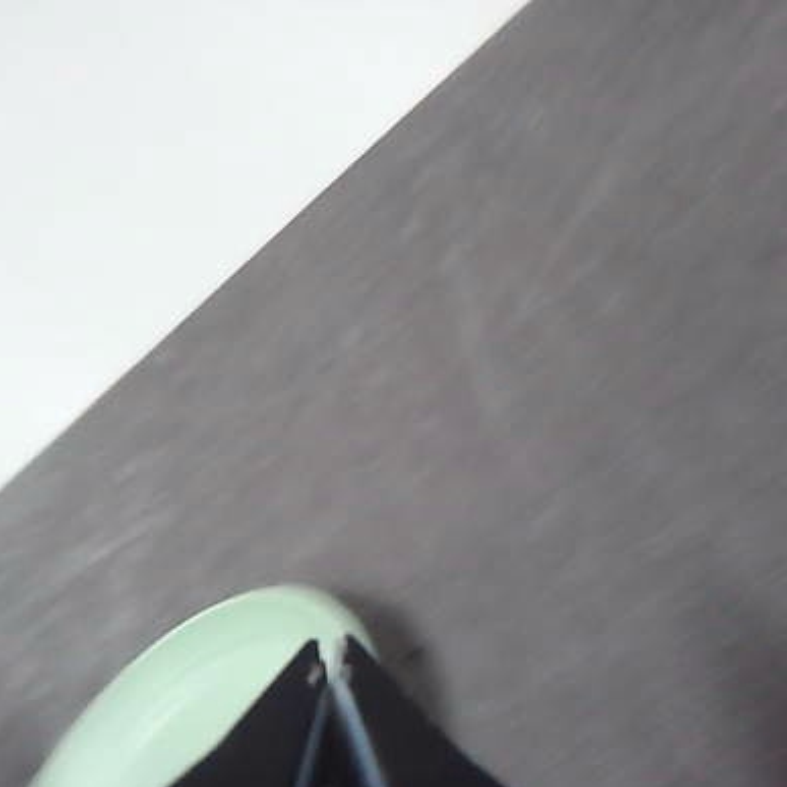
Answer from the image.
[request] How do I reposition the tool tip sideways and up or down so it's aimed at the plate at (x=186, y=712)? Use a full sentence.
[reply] In the plane at right angles to the fingers, the tool must move to align with the plate at (x=186, y=712) by 2.3 in to the left and 5.9 in down.
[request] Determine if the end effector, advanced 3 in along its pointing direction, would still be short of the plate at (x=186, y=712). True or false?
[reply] true
